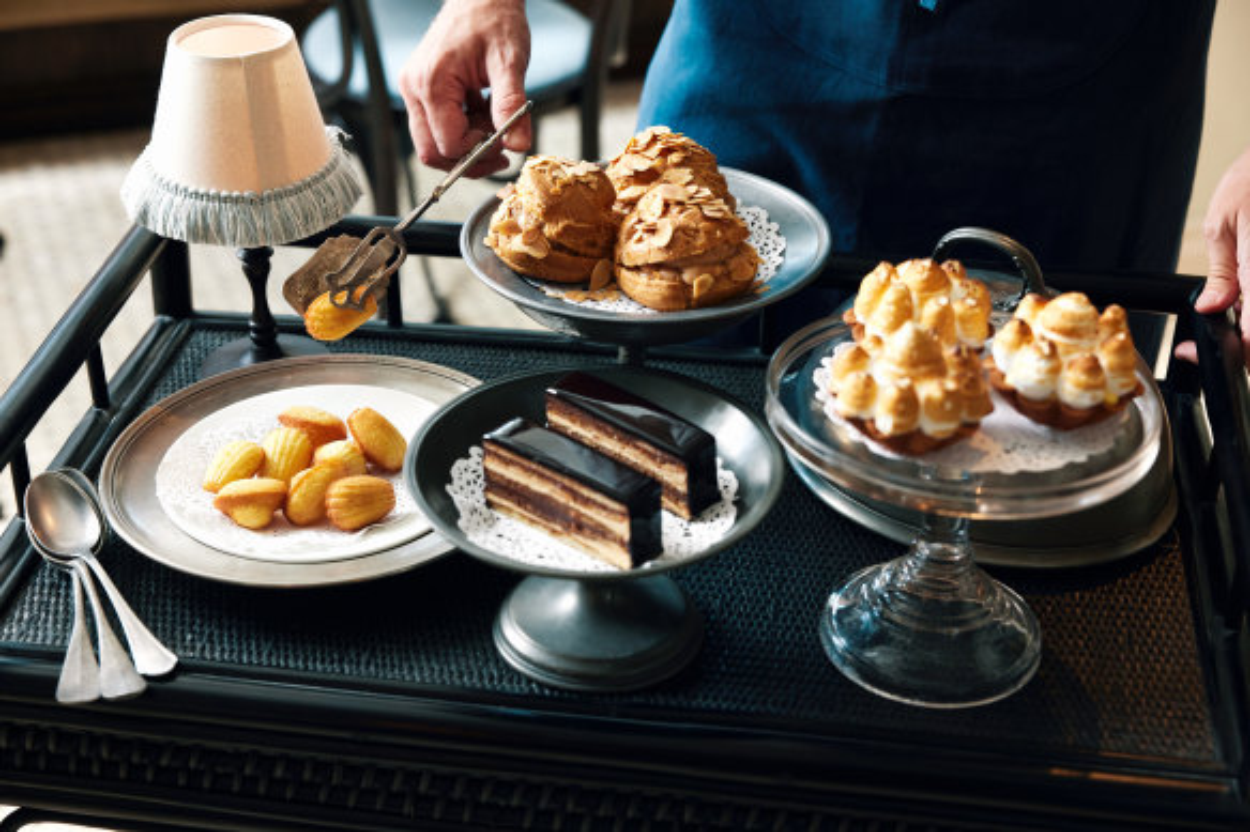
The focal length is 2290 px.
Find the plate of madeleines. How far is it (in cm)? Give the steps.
Location: (283, 471)
Edges: (103, 505), (476, 381)
Size in the image = sqrt((476 - 103)^2 + (505 - 381)^2) = 393 px
Real size: about 26.4 cm
Depth = focal length * real size / size in the image = 2290 * 26.4 / 393 = 153.8 cm
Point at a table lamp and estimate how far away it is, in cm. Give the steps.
Location: (242, 161)
Edges: (225, 16), (264, 358)
Size in the image = sqrt((264 - 225)^2 + (358 - 16)^2) = 344 px
Real size: about 24.6 cm
Depth = focal length * real size / size in the image = 2290 * 24.6 / 344 = 163.8 cm
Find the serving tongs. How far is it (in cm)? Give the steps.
Location: (390, 240)
Edges: (300, 309), (531, 103)
Size in the image = sqrt((531 - 300)^2 + (309 - 103)^2) = 310 px
Real size: about 21.7 cm
Depth = focal length * real size / size in the image = 2290 * 21.7 / 310 = 160.3 cm
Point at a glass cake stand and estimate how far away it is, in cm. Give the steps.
Location: (938, 576)
Edges: (818, 324), (1019, 687)
Size in the image = sqrt((1019 - 818)^2 + (687 - 324)^2) = 415 px
Real size: about 26.1 cm
Depth = focal length * real size / size in the image = 2290 * 26.1 / 415 = 144.0 cm
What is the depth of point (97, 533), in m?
1.505
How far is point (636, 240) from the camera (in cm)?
154.0
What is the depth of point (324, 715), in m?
1.392
